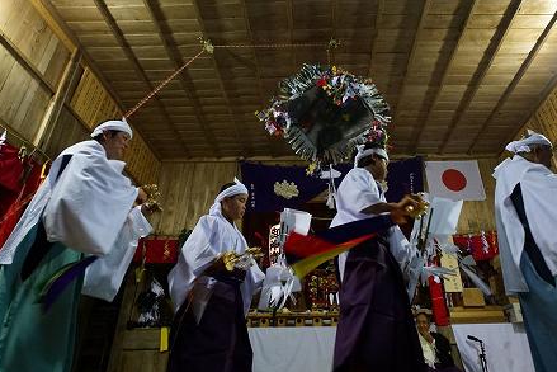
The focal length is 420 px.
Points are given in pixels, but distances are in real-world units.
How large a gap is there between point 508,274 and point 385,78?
4967 millimetres

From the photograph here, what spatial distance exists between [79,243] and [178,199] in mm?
6749

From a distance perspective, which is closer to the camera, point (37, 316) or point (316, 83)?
point (37, 316)

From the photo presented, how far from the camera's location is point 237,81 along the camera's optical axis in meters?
7.21

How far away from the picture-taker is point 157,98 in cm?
774

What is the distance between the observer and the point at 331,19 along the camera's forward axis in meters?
5.75

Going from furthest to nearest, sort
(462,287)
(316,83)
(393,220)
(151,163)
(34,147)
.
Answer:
(151,163)
(462,287)
(34,147)
(316,83)
(393,220)

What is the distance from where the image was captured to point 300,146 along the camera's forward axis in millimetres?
5425

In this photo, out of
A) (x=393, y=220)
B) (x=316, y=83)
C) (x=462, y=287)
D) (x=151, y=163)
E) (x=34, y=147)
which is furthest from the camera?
(x=151, y=163)

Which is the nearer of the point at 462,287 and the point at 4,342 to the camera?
the point at 4,342

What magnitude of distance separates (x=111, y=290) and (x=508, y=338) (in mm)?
6210

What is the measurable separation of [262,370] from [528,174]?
5504 mm

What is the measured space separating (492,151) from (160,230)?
23.0ft

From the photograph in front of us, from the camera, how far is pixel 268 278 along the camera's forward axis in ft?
11.2

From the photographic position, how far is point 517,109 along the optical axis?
7.13 meters

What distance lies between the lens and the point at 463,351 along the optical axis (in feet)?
21.4

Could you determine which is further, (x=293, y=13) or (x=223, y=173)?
(x=223, y=173)

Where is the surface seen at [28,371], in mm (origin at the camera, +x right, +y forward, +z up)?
(-1260, 2581, -961)

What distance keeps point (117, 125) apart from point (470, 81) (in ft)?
18.7

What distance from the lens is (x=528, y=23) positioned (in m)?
5.32

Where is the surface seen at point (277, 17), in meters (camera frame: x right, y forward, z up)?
(0.02, 5.85, 2.34)

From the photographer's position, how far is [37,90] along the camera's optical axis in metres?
6.06

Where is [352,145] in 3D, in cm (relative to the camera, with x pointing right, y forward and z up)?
(91, 502, 49)
